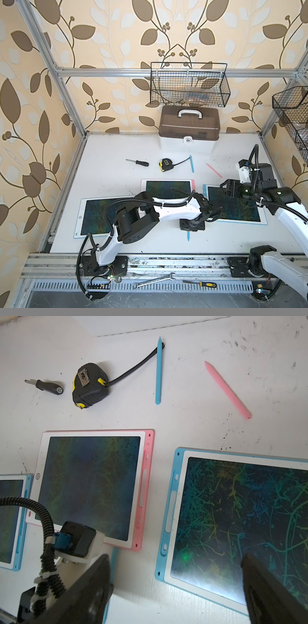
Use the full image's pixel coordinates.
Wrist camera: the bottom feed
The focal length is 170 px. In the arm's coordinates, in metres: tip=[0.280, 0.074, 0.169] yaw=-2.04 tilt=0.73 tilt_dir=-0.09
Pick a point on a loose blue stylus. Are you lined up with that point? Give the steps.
Loose blue stylus: at (157, 371)
Spot straight below the gripper: (208, 530)
Offset right in the image ~ -0.078 m
Offset up in the image ~ 0.250 m
Image right, in the arm's axes = (cos(yaw), sin(yaw)) = (cos(-2.04), sin(-2.04)) = (-0.452, -0.892)
Image up, in the arm's axes = (-sin(yaw), cos(yaw)) = (0.892, -0.452)
Move = offset right * image right + offset up * image up = -0.078 * (-0.452, -0.892) + 0.250 * (0.892, -0.452) = (0.258, -0.043) m
Target = tip + move = (0.280, 0.074) + (0.258, -0.043) = (0.538, 0.031) m
Length of the move = sqrt(0.258**2 + (-0.043)**2) = 0.262 m
Lined up (within 0.02 m)? 0.262 >= 0.02, so no
